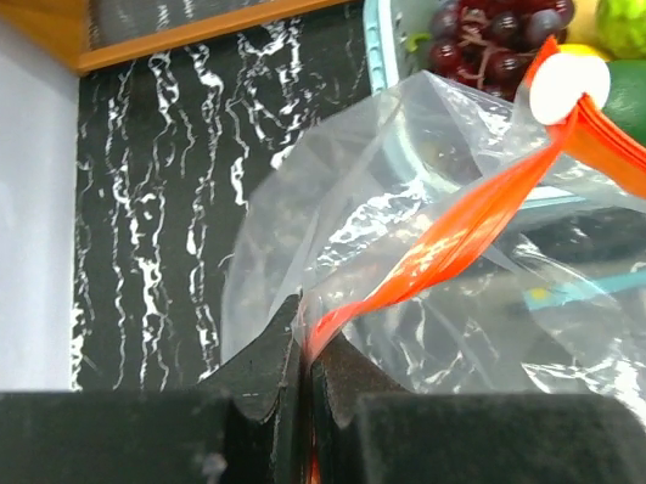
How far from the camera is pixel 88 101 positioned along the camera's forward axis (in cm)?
57.0

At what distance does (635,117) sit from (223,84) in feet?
1.349

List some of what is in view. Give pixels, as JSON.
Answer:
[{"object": "bag", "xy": [420, 243]}]

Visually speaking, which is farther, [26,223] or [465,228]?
[26,223]

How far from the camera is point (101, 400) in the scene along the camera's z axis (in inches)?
1.31

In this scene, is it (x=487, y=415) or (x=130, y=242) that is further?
(x=130, y=242)

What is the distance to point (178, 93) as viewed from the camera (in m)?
0.545

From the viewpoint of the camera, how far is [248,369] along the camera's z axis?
89 mm

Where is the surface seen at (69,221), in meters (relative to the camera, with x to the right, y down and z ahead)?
(-0.294, -0.023, 0.546)

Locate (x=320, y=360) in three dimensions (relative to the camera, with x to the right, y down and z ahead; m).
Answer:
(0.000, 0.024, 0.095)

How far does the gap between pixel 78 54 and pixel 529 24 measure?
0.504 metres

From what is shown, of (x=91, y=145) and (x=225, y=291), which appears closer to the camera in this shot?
(x=225, y=291)

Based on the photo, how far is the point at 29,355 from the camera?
0.498m

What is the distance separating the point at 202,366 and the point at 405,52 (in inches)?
13.73

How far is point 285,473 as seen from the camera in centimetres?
6.5

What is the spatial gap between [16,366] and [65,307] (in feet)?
0.252

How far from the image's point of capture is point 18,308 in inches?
19.40

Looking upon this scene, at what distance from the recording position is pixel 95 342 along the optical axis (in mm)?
513
